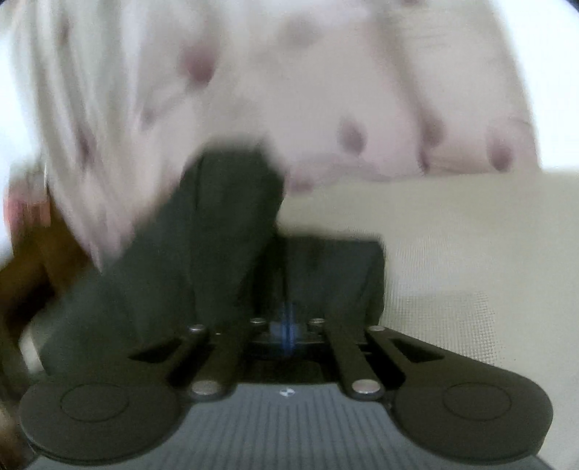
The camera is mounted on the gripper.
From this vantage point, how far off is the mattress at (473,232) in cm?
31
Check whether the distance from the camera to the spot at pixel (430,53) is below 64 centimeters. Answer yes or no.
yes
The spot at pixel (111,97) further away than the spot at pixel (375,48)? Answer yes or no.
yes
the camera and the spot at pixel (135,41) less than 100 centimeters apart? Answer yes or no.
yes
